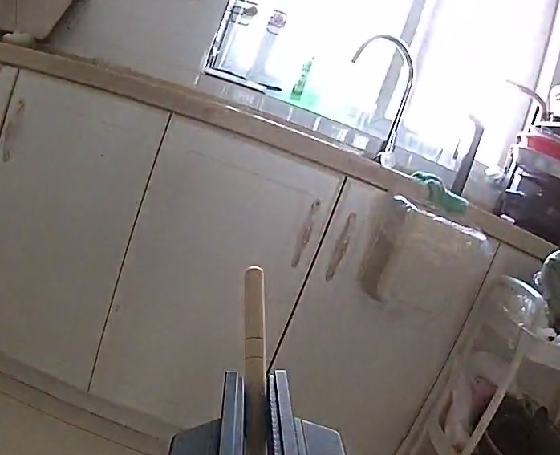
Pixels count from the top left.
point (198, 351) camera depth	1.04m
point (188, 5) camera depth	1.44m
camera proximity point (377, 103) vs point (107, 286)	Point (107, 286)
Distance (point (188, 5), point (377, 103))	0.68m
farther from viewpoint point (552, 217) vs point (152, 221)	Point (552, 217)
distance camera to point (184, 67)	1.47m
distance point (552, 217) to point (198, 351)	1.07m
